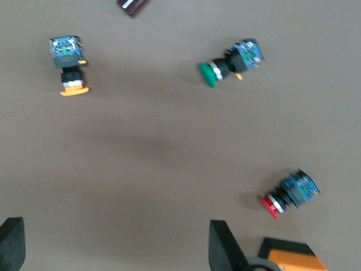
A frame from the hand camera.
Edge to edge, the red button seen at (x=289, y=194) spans 0.042 m.
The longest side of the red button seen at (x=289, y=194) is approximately 0.077 m.
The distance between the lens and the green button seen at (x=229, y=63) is 0.418 m.
